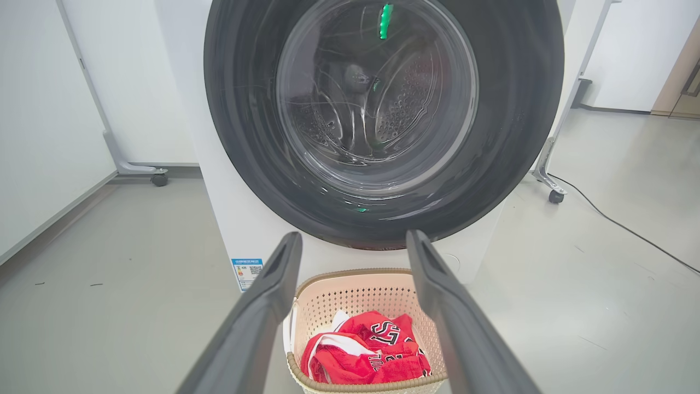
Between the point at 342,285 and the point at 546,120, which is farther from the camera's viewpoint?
the point at 342,285

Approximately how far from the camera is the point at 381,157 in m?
0.502

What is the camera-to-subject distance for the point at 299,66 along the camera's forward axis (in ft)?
1.342

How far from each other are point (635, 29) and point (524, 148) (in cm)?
346.4

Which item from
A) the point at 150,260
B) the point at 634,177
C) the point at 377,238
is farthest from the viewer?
the point at 634,177

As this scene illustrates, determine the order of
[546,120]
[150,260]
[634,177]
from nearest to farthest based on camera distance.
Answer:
[546,120], [150,260], [634,177]

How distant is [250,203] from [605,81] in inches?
144.56

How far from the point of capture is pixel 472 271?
2.062 ft

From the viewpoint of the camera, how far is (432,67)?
0.417m

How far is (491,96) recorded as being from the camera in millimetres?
381

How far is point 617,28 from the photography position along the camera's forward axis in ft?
7.738

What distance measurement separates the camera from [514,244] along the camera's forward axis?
83.6cm

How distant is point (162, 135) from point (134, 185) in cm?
28.5

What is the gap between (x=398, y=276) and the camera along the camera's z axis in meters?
0.542

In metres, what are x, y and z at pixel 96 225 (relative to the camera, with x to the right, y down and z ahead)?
(-0.797, 0.102, 0.833)

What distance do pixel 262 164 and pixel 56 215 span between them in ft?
2.424

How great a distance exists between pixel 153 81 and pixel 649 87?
13.732 feet

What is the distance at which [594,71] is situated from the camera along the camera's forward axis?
2.580 metres

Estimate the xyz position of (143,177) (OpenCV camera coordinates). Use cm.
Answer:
(-81.8, -6.3, 106.6)

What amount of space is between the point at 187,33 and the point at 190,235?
0.620 m

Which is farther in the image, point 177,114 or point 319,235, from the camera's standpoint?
point 177,114

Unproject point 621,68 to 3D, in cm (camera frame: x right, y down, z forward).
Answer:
(270.0, -123.3, 254.3)
